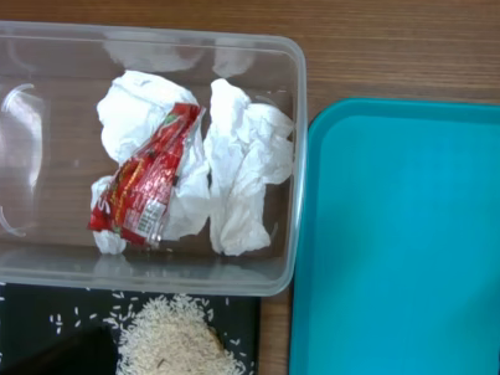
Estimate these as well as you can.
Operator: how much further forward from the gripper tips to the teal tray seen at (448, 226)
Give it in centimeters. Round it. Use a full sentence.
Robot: The forward offset of the teal tray seen at (448, 226) from the gripper's fingertips along the gripper's pointing direction is 26 centimeters.
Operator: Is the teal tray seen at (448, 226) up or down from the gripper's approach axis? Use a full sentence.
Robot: For pointing at the teal tray seen at (448, 226), the required vertical shift in the gripper's frame is down.
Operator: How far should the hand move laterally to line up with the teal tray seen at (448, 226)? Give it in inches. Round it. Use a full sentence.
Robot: Centering the tool tip on the teal tray seen at (448, 226) calls for a sideways translation of 5 inches to the right.
